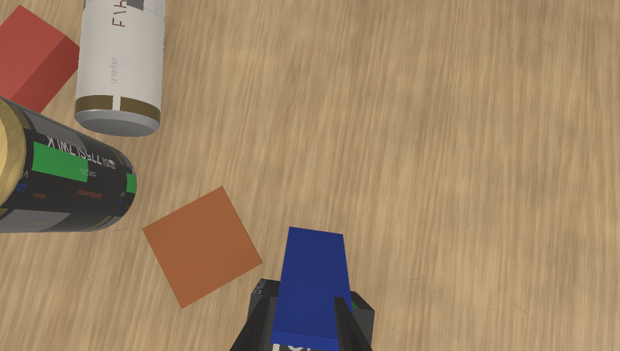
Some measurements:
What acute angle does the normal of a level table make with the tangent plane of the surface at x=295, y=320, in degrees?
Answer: 28
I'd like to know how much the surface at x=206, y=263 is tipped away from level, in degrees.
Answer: 0
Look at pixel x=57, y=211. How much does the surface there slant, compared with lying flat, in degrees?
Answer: 90
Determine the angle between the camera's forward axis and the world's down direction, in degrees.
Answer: 9
